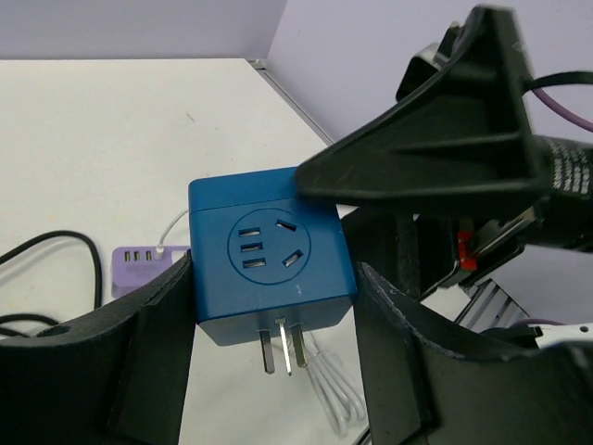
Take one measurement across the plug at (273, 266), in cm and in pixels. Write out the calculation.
Real size ≈ 6.9 cm
Edge pixels: (265, 171), (279, 335)
Size in the image = √((279 − 265)² + (335 − 171)²) = 165 px
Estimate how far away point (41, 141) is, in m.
0.470
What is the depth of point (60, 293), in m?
0.368
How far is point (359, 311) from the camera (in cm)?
13.7
